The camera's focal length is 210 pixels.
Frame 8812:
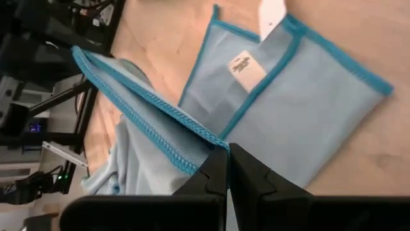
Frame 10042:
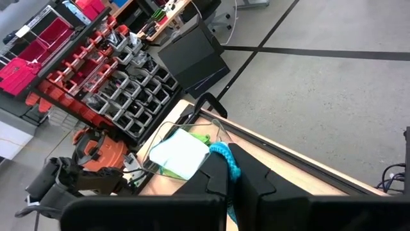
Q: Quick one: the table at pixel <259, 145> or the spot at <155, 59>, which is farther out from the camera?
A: the spot at <155, 59>
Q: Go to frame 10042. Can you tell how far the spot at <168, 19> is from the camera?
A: 2.207 meters
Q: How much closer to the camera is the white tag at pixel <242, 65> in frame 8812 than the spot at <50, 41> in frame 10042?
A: 3.307 meters
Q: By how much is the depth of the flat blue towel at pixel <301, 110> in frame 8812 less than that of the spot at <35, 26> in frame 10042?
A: 3.268 meters
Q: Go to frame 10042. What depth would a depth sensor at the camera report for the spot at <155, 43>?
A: 2.273 meters
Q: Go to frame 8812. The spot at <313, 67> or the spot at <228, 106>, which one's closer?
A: the spot at <313, 67>
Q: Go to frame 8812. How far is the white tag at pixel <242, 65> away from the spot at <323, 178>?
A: 0.116 meters
